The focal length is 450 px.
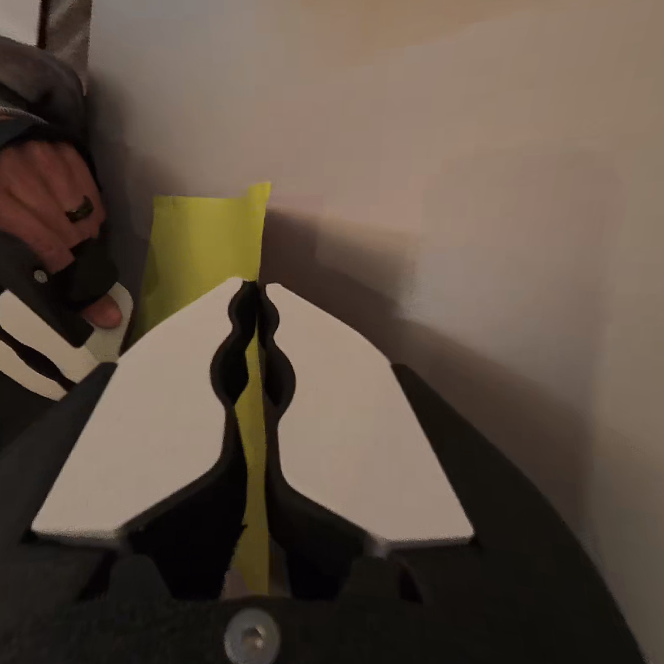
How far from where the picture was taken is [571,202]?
13.6 centimetres

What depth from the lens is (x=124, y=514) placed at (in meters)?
0.061

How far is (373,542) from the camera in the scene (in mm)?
65

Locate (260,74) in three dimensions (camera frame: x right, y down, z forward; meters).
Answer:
(-0.035, -0.121, 0.208)

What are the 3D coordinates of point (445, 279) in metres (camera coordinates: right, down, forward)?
(0.034, -0.017, 0.154)

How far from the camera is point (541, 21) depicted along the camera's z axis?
14.4 cm

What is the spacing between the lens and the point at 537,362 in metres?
0.138

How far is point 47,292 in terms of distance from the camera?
7.15 inches

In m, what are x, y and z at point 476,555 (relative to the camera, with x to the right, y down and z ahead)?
(0.018, 0.030, 0.066)

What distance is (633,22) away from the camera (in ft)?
0.431

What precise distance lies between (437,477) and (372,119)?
0.141 metres

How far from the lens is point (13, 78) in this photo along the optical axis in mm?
235

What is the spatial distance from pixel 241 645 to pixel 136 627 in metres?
0.012

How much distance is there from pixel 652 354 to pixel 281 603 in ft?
0.369

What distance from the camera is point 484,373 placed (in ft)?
0.477
